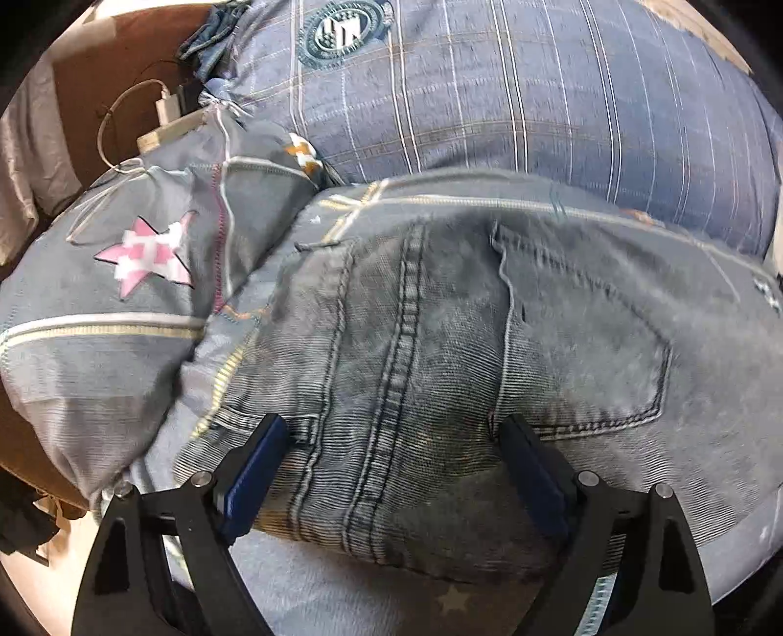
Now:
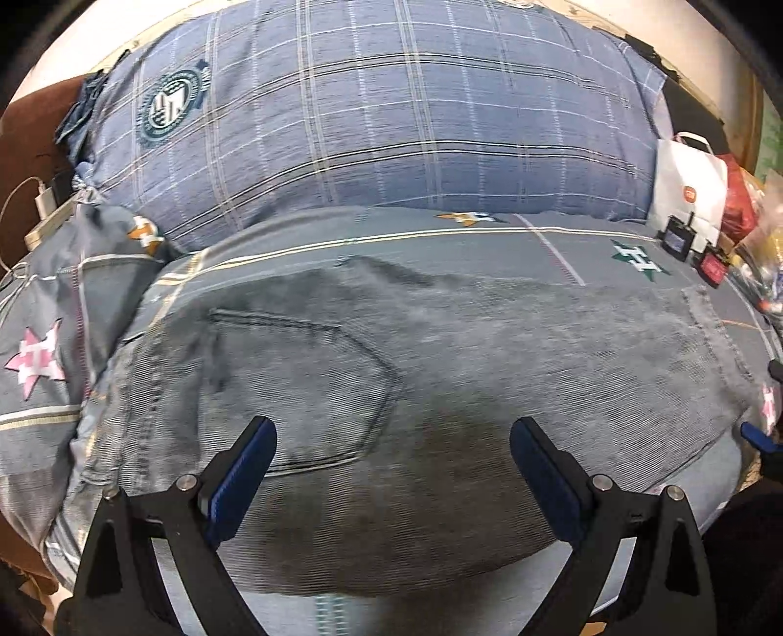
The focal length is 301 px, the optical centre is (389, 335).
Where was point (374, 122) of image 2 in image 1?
[570, 101]
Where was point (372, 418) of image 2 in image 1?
[659, 381]
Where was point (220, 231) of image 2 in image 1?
[393, 168]
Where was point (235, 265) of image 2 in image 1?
[433, 201]
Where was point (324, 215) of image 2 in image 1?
[515, 178]
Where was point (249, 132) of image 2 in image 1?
[442, 74]
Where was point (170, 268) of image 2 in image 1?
[333, 192]
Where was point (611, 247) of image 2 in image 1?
[751, 278]
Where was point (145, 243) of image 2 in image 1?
[301, 162]
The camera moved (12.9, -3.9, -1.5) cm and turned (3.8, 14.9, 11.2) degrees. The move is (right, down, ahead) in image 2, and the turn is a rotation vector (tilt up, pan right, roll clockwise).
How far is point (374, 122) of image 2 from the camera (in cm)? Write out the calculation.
Same point in image 1: (570, 101)
Lens distortion: too large to triangulate
Estimated depth ≈ 34.6 cm
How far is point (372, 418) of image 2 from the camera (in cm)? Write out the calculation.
Same point in image 1: (659, 381)
Lens distortion: too large to triangulate
Estimated depth ≈ 16.5 cm
